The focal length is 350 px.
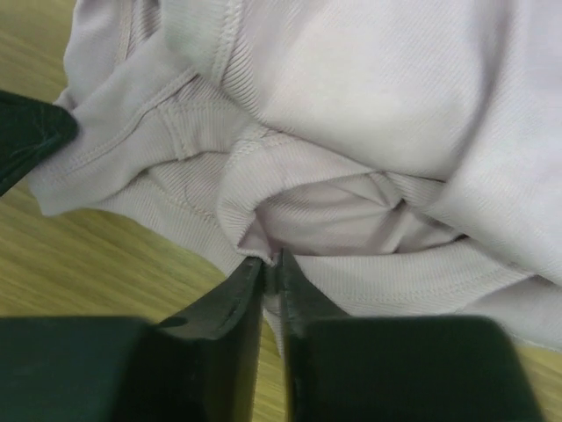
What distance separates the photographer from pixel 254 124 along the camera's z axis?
14.3 centimetres

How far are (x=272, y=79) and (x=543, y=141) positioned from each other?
0.100 meters

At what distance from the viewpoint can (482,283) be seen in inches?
6.02

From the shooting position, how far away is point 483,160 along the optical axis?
4.84 inches

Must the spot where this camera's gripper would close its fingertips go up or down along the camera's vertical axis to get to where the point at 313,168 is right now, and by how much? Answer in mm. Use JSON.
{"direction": "up", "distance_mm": 38}

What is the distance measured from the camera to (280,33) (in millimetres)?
121

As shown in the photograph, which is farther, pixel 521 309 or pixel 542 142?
pixel 521 309

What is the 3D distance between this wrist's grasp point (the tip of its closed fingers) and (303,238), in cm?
2.5

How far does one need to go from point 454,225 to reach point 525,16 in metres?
0.079

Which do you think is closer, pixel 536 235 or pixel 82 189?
pixel 536 235

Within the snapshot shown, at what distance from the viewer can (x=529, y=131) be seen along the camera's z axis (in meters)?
0.123

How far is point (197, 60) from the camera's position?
0.123 m

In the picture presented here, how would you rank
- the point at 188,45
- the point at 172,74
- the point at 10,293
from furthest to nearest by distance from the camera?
1. the point at 10,293
2. the point at 172,74
3. the point at 188,45

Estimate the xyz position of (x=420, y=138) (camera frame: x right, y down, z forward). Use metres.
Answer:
(0.051, -0.028, 0.128)

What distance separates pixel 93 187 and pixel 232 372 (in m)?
0.134

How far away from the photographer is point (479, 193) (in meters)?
0.125

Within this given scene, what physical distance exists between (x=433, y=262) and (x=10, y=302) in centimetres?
23.1

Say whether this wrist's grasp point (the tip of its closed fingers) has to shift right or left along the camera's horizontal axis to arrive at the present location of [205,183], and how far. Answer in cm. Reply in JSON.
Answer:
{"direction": "left", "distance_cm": 3.2}

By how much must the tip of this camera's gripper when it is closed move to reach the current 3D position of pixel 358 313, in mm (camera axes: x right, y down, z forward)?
(40, 27, 10)

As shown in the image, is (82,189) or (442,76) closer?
(442,76)

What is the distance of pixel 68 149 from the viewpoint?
0.524 feet

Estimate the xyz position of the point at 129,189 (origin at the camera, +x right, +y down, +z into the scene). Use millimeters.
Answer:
(-76, -12, 171)

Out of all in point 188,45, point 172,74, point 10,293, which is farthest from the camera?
point 10,293

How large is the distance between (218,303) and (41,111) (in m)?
0.122

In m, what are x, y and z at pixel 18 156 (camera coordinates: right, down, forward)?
(-0.104, -0.023, 0.135)

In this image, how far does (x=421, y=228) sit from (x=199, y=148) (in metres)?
0.108

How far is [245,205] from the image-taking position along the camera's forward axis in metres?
0.142
